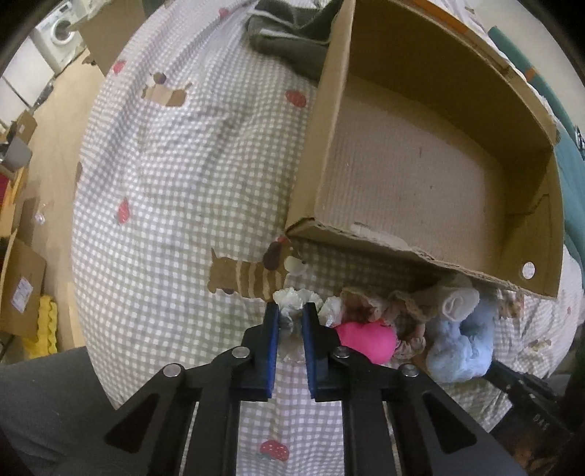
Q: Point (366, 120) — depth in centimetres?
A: about 17.6 centimetres
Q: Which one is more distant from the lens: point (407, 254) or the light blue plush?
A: the light blue plush
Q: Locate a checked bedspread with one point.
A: (175, 182)
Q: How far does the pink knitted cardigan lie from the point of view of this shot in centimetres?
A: not in view
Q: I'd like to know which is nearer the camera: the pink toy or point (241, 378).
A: point (241, 378)
